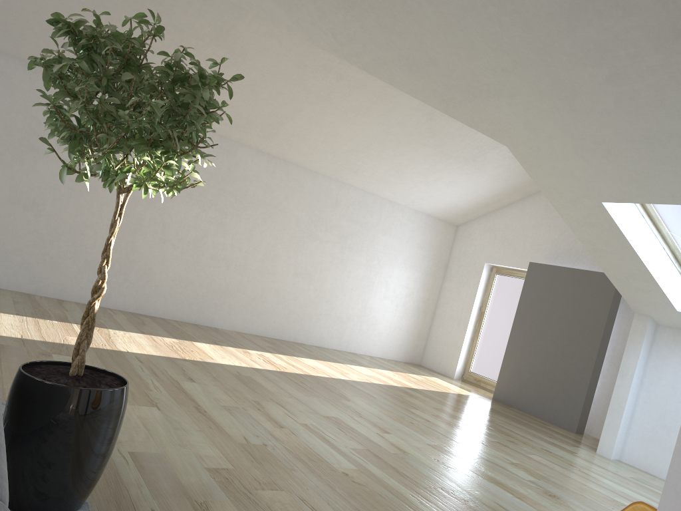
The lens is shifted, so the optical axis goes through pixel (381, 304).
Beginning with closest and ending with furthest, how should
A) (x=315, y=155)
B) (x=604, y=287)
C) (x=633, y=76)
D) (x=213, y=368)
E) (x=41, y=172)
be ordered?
(x=633, y=76)
(x=213, y=368)
(x=41, y=172)
(x=604, y=287)
(x=315, y=155)

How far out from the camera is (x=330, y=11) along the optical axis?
5.08 m

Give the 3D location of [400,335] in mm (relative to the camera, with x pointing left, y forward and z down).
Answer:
(-361, 11010, 569)

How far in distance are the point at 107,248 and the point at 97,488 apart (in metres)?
1.13

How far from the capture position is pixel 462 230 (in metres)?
11.2

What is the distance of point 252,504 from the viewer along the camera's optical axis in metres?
2.98

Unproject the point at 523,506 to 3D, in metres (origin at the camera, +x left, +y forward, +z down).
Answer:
(-1.00, 4.16, 1.42)

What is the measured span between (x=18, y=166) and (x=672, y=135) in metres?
7.23

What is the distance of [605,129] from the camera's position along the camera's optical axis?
4.43m

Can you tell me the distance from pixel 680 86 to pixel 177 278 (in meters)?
6.93

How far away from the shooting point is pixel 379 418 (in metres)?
5.72

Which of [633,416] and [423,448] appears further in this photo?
[633,416]

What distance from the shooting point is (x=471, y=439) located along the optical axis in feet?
19.4

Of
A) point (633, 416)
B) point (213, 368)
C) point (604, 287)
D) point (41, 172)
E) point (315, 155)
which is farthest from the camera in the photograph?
point (315, 155)

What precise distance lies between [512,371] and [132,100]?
784 centimetres

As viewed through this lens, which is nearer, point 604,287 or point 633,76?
point 633,76

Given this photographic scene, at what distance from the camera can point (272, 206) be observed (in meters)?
9.19

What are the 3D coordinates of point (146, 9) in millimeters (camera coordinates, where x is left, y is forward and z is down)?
(2482, 6243, -3117)

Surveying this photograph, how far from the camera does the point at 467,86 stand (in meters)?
4.92

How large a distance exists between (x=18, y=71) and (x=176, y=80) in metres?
6.27

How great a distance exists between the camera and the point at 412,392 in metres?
7.87

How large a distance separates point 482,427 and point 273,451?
339cm

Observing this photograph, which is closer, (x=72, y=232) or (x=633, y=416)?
(x=633, y=416)
